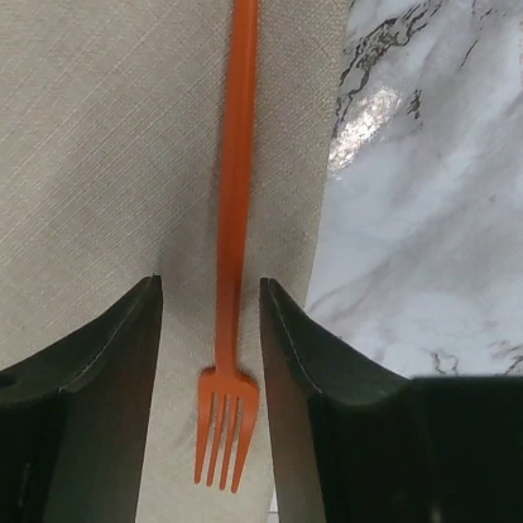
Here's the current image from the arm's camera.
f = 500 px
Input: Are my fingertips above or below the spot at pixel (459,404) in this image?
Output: above
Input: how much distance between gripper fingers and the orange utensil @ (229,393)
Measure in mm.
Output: 52 millimeters
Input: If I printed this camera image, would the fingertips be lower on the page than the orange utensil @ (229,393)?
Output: no
